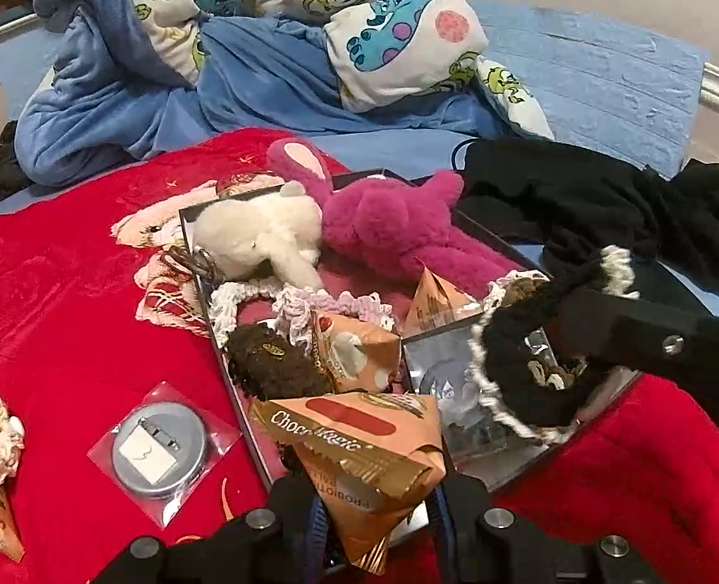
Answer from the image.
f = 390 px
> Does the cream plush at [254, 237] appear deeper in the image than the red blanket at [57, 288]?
no
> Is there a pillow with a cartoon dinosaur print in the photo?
Yes, there is.
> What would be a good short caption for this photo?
Plush toys and snacks in a tray on a bed
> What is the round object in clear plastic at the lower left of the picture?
It is a round silver badge lying with its pin side up.
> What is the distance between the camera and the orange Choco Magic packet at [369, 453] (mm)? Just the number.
85
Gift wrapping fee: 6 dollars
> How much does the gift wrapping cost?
6 dollars
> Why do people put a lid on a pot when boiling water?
A lid keeps the heat in so the water boils faster.
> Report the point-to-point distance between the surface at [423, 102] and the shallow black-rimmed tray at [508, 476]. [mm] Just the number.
830
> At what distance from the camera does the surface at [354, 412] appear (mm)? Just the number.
96
